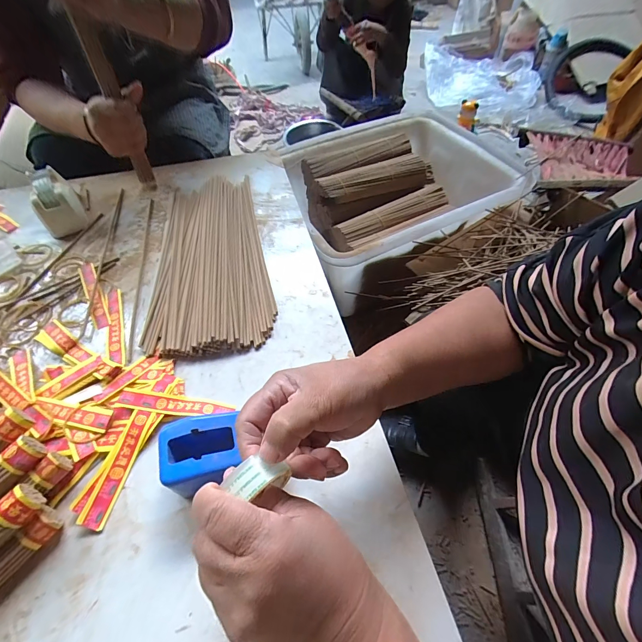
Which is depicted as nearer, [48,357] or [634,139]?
[48,357]

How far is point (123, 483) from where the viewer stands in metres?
0.307

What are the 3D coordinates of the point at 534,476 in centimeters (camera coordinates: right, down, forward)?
(15.4, 11.1, 23.8)

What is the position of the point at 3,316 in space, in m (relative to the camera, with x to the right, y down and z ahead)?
(-0.401, -0.005, 0.419)

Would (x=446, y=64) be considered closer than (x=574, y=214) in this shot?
No

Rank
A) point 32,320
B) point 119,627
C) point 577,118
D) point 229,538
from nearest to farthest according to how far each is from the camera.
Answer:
1. point 229,538
2. point 119,627
3. point 32,320
4. point 577,118

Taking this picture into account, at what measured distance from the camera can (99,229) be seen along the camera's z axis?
51.9 cm

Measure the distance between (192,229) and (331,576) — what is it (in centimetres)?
47.1

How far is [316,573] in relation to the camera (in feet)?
0.541

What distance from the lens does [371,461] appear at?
314 mm

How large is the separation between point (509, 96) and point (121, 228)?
186.0cm

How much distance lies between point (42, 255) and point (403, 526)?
1.927ft

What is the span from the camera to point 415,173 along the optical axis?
89.4cm

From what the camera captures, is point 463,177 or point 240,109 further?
point 240,109

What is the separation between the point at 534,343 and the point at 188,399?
0.337m

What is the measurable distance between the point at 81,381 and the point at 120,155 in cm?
37.5

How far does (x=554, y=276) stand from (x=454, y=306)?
0.080 metres

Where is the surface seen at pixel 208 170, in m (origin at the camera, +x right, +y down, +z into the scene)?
(-0.207, -0.277, 0.610)

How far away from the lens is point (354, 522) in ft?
0.938

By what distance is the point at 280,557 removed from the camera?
161mm

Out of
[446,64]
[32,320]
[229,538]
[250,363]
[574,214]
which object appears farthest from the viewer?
[446,64]

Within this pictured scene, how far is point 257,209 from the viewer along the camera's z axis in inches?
21.38

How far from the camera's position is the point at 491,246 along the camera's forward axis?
0.707 metres
